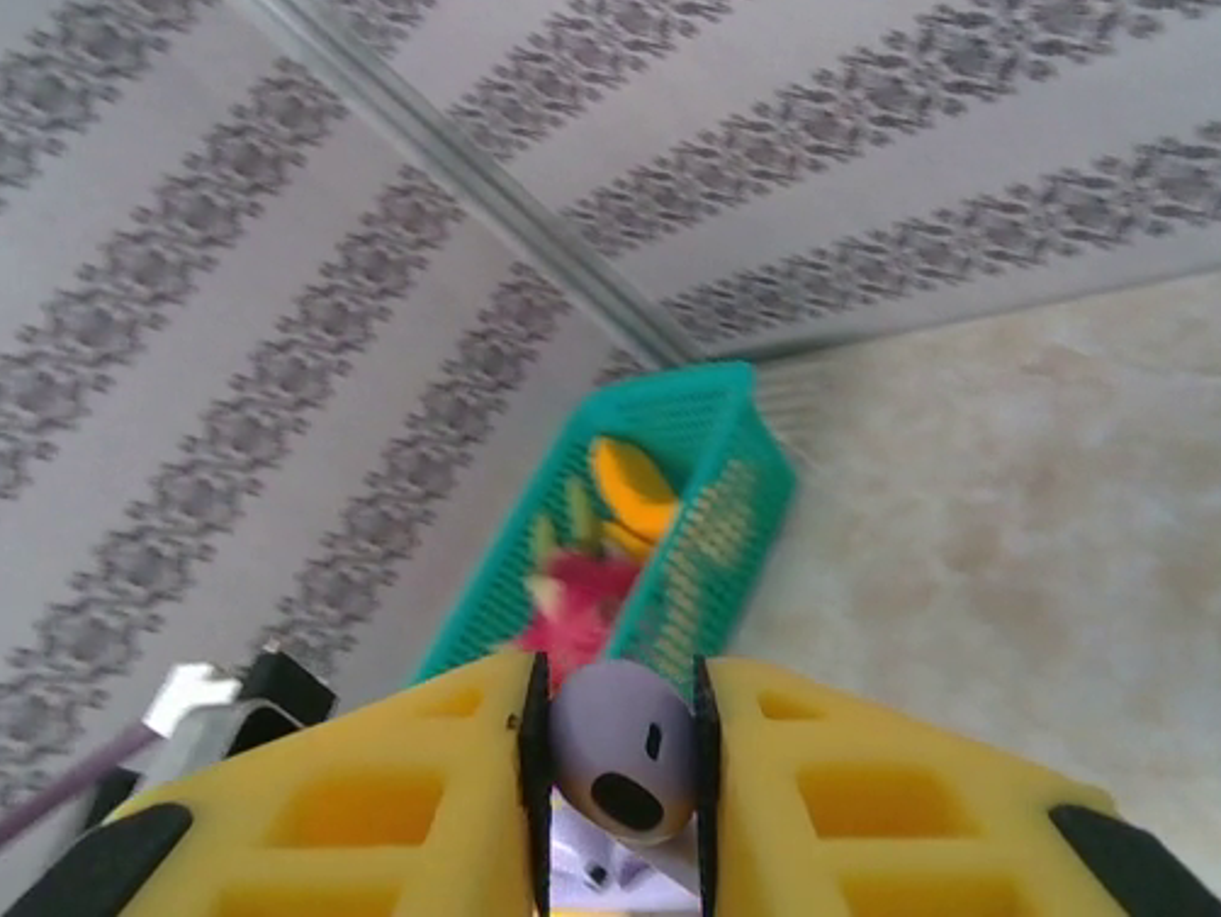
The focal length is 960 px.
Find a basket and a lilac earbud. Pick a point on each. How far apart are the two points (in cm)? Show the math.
Basket: pixel (709, 456), depth ≈ 67.3 cm
Lilac earbud: pixel (623, 735), depth ≈ 8.8 cm
Gap across the image ≈ 7.5 cm
Depth gap = 67.3 - 8.8 = 58.5 cm
Straight-line distance = sqrt(gap across the image^2 + depth gap^2) = sqrt(7.5^2 + 58.5^2) = 59.0 cm
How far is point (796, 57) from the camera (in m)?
0.613
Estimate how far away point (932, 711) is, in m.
0.532
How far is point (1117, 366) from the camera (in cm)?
59.2
